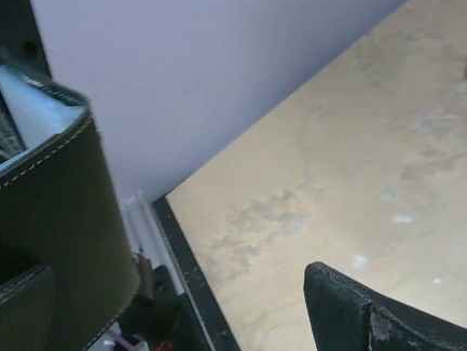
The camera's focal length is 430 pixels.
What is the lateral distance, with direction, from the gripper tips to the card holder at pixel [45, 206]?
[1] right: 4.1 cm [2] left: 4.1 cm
[2] left: 4.1 cm

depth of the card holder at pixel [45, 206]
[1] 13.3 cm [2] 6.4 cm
[1] 13.3 cm

